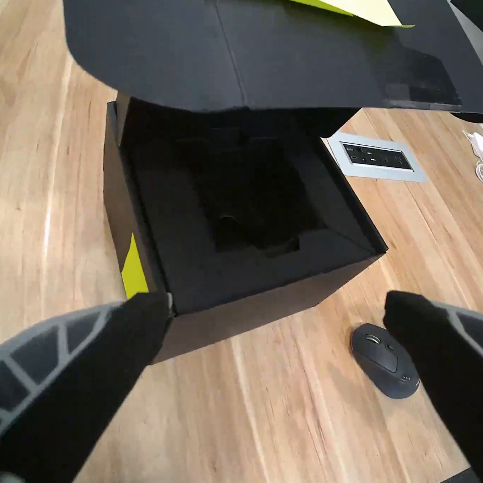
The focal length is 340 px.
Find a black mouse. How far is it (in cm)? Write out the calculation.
Pixel: (382, 358)
Opposite edges: (358, 327), (411, 394)
Size in the image = √((411 − 358)² + (394 − 327)²) = 85 px
Real size ≈ 10.6 cm
Depth = focal length × real size / size in the image = 340 × 10.6 / 85 = 42.4 cm
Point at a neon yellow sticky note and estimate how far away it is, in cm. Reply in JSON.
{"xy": [133, 272], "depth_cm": 27.9}
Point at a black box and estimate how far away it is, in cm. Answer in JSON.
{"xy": [240, 211], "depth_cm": 30.6}
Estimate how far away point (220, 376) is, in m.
0.352
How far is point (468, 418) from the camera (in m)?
0.071
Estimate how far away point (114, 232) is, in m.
0.362
